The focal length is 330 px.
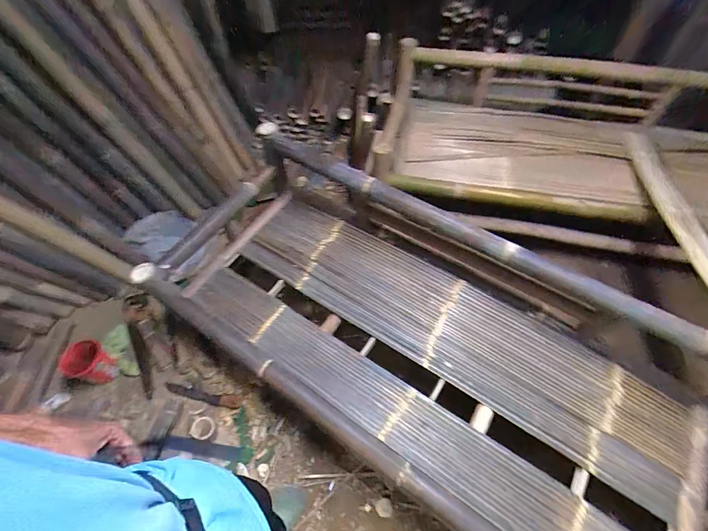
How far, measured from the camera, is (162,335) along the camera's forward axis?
1417 mm

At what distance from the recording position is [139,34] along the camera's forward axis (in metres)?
1.300

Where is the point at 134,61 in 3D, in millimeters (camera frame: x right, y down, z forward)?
(-869, -810, 1323)

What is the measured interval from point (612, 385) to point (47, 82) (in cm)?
212.0

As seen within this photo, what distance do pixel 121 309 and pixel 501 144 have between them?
1898 mm

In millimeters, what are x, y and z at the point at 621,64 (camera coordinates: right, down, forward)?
(1279, -961, 1596)

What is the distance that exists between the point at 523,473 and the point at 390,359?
451 mm

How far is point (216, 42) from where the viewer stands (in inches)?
66.90

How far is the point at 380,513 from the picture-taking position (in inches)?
43.64

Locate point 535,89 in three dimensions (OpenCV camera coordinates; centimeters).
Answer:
(93.9, -91.1, 172.2)

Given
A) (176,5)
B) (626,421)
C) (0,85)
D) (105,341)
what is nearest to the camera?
(626,421)

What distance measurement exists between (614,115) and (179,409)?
2.452 meters

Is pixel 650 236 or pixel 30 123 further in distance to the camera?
pixel 650 236

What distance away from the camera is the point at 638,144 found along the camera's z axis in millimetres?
1559

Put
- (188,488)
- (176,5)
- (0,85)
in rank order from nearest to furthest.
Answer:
(188,488)
(0,85)
(176,5)

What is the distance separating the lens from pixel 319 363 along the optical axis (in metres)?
1.059

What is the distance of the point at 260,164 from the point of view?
1.922 metres

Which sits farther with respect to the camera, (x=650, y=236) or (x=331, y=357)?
(x=650, y=236)

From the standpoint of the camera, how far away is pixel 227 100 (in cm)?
169.5

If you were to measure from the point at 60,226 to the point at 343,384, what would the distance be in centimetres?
128.6

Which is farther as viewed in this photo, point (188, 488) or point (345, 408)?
point (345, 408)

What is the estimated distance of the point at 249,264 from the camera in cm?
127.4

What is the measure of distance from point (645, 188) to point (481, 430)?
4.114ft
